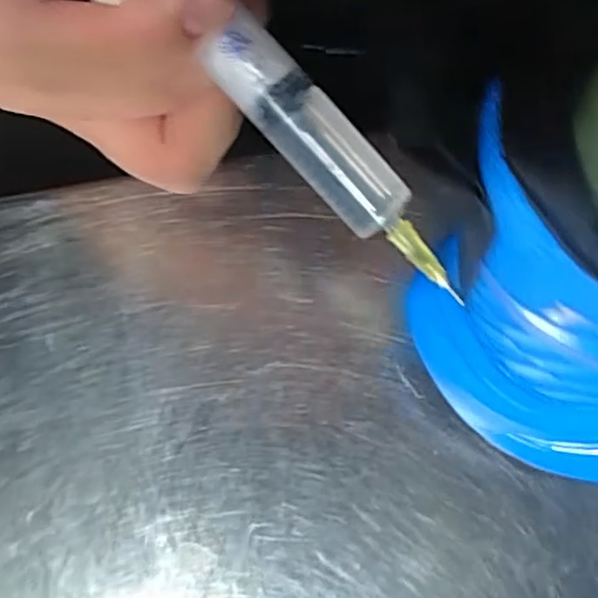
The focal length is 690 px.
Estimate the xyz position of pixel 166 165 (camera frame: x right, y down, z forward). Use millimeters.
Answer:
(-35, -37, 191)

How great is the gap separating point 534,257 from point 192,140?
0.336 ft

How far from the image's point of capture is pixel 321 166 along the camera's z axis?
0.159m

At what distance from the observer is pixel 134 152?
0.625ft

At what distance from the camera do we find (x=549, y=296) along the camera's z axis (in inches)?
5.21

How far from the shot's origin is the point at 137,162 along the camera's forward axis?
7.58 inches

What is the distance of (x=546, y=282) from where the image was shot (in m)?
0.131

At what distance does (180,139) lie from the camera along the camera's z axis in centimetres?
18.8

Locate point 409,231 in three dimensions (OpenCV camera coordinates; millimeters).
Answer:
(27, -17, 164)

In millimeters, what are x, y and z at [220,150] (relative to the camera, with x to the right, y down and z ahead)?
(-22, -42, 194)

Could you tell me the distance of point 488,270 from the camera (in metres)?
0.144

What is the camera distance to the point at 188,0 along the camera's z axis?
136 millimetres

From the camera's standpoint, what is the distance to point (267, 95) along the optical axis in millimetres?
153
